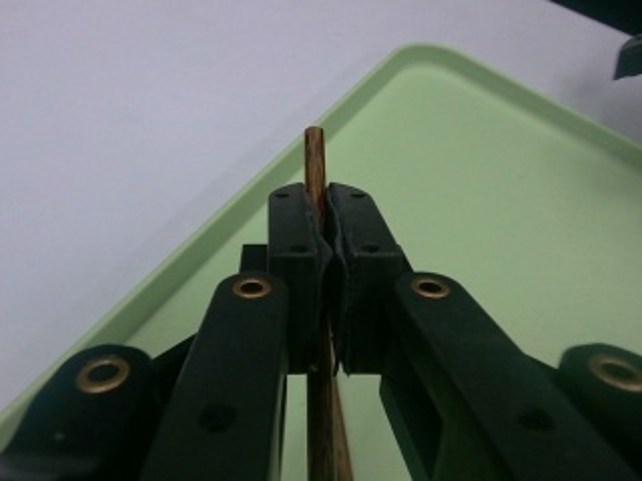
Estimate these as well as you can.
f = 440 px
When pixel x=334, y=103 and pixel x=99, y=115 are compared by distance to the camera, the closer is pixel x=99, y=115.
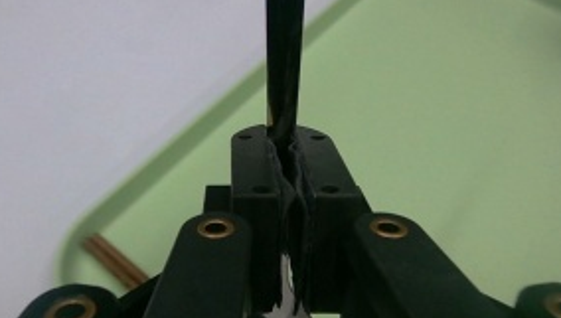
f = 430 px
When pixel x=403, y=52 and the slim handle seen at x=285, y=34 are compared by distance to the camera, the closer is the slim handle seen at x=285, y=34.
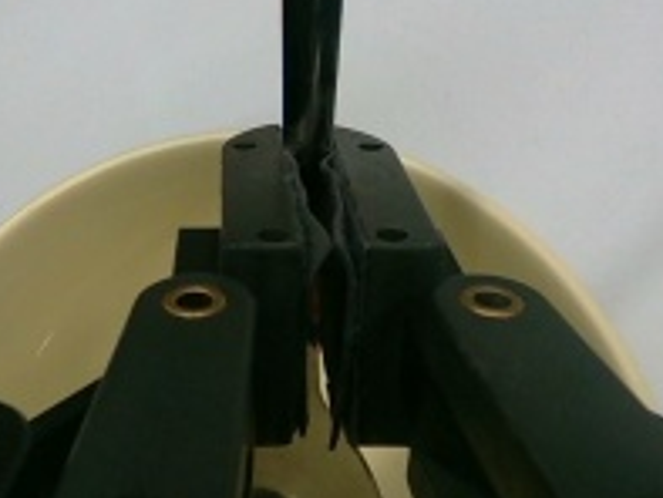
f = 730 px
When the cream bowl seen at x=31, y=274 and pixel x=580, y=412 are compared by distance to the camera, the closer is pixel x=580, y=412.
